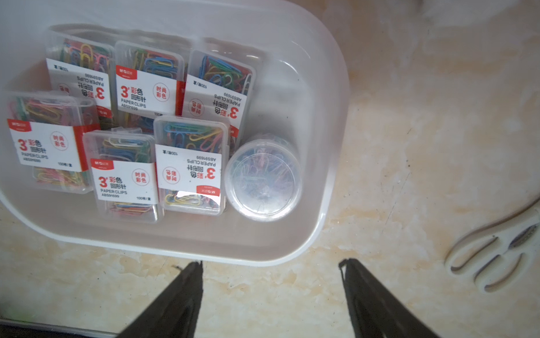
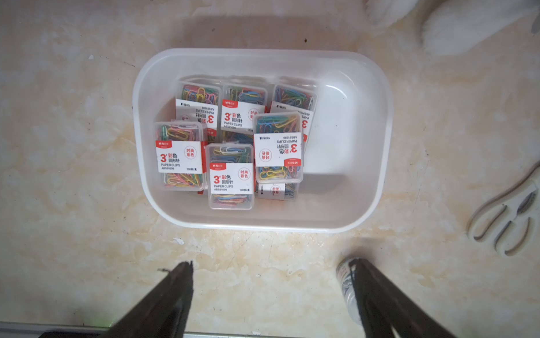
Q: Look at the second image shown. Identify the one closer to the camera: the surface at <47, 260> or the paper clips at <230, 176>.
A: The paper clips at <230, 176>
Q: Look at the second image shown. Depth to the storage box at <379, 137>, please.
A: Roughly 19.6 cm
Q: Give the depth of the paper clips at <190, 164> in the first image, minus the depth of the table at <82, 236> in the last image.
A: -14.9 cm
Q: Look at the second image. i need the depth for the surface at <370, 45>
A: Roughly 22.6 cm
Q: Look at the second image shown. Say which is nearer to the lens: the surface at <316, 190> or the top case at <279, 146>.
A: The top case at <279, 146>
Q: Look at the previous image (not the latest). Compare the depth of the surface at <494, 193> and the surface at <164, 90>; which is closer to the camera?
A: The surface at <164, 90>
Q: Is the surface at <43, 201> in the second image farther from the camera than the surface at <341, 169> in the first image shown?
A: Yes
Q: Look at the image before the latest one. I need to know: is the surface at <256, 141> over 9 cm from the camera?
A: Yes
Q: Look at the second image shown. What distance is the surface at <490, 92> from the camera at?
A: Roughly 23.2 cm
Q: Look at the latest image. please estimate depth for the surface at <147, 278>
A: Roughly 30.5 cm
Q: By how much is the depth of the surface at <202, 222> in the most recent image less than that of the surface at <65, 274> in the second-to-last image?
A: 5.0 cm
